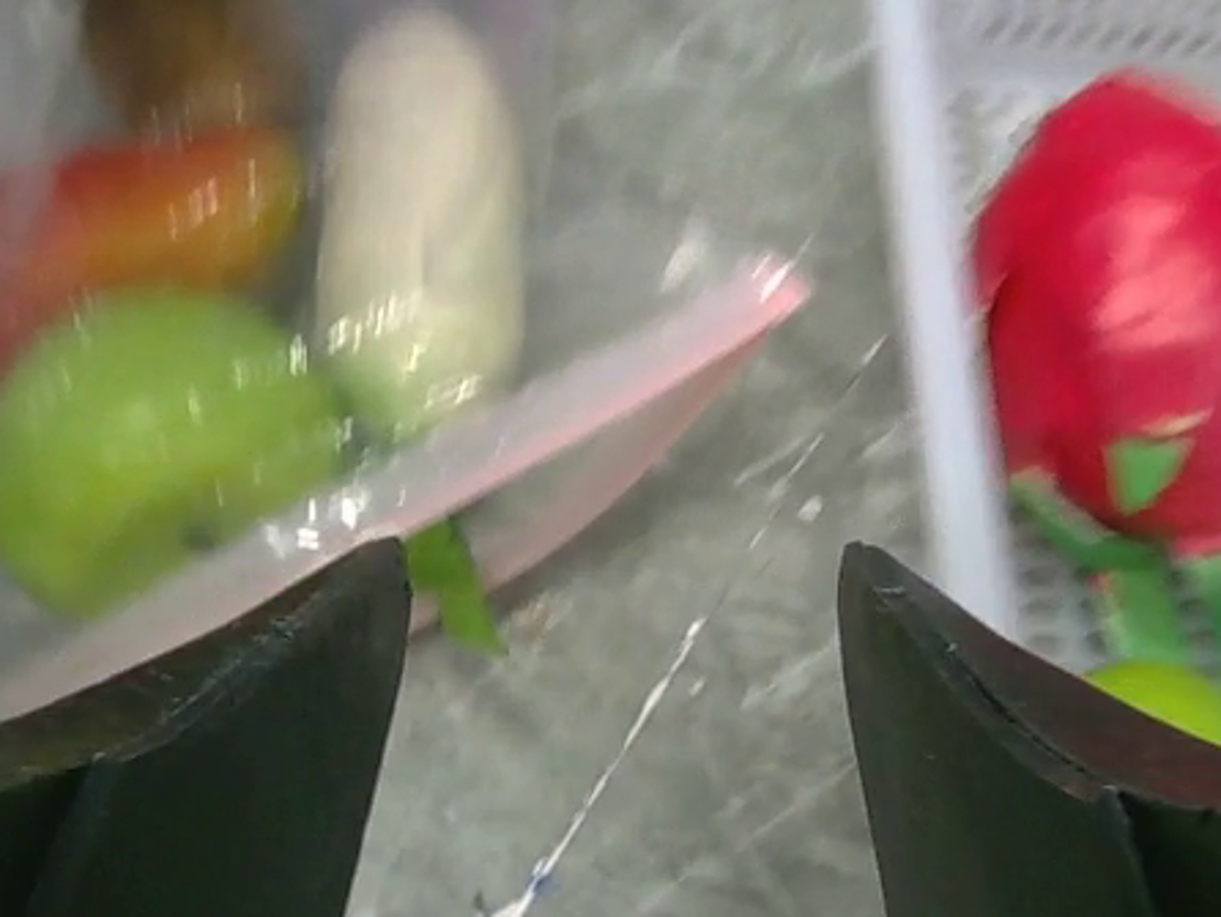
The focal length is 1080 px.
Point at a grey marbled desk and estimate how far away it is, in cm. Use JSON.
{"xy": [718, 745], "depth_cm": 28.7}
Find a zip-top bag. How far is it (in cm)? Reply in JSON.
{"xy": [173, 335], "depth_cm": 24.1}
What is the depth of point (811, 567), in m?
0.306
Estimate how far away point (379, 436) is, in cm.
25.3
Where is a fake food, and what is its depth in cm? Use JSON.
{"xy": [146, 433], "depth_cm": 22.6}
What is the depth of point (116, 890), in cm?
7.3
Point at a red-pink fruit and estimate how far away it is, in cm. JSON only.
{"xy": [1156, 307], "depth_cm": 24.1}
